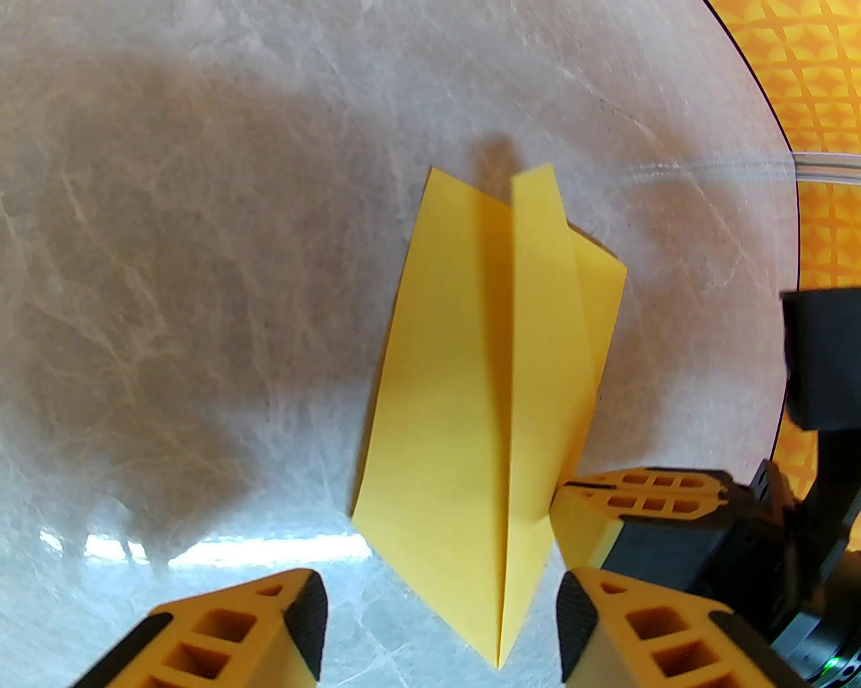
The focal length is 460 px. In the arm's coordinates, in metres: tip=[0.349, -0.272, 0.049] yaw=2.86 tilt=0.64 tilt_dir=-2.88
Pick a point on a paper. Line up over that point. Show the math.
Paper: at (506, 304)
Spot straight below the gripper: (331, 502)
Error right in the picture: about 0.060 m
Error up in the picture: about 0.055 m
Picture right, in the arm's axes = (cos(yaw), sin(yaw)) = (cos(2.86), sin(2.86)) = (-0.961, 0.278)
Picture up, in the arm's axes = (-sin(yaw), cos(yaw)) = (-0.278, -0.961)
Move = error right * picture right + error up * picture up = 0.060 * (-0.961, 0.278) + 0.055 * (-0.278, -0.961) = (-0.073, -0.036) m
Target = tip + move = (0.349, -0.272) + (-0.073, -0.036) = (0.276, -0.308) m
Distance to move = sqrt((-0.073)^2 + (-0.036)^2) = 0.081 m
Lined up before the move (within 0.02 m)? 0.081 >= 0.02, so no
